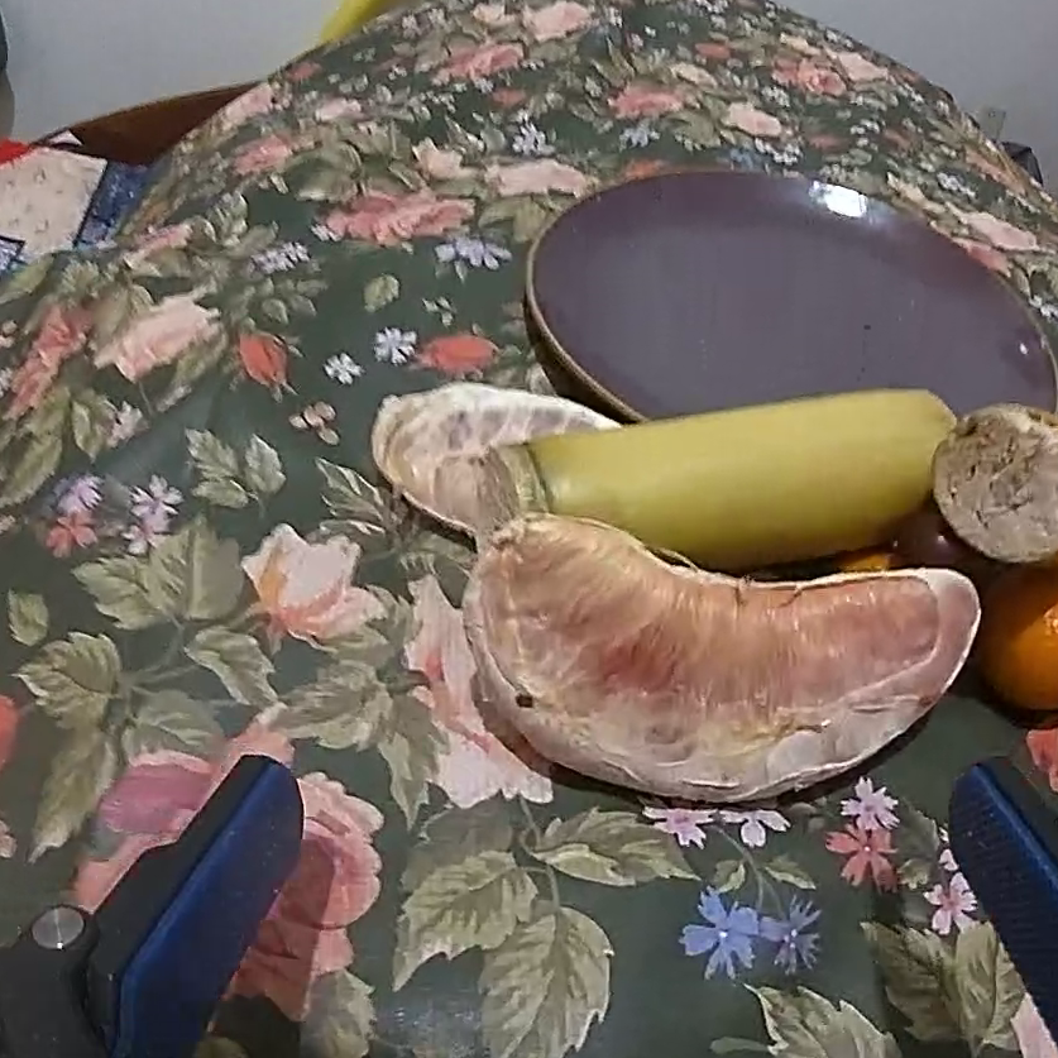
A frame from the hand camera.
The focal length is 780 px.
- width (the peeled pomelo segment located at 676,683): 4 cm
- the dark purple plate observed depth: 27 cm
